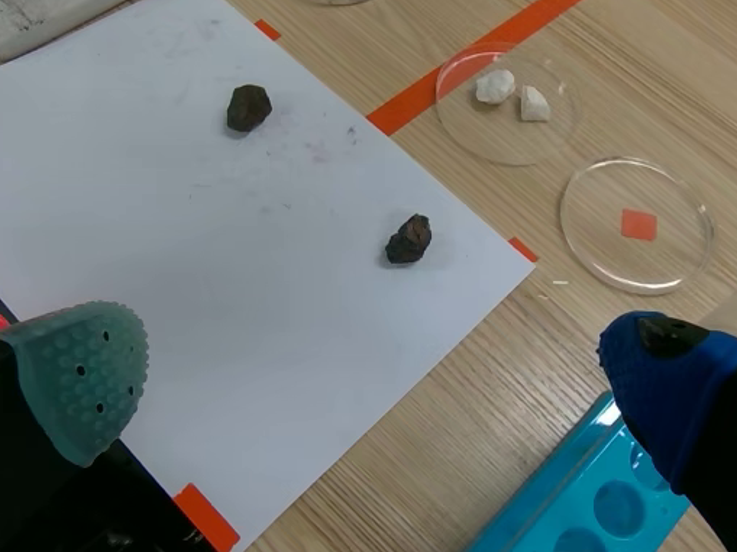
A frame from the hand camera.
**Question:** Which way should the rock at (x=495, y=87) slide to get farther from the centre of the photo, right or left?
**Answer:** Right

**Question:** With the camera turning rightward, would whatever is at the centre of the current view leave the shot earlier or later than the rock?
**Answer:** Earlier

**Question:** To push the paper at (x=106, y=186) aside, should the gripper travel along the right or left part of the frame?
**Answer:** Left

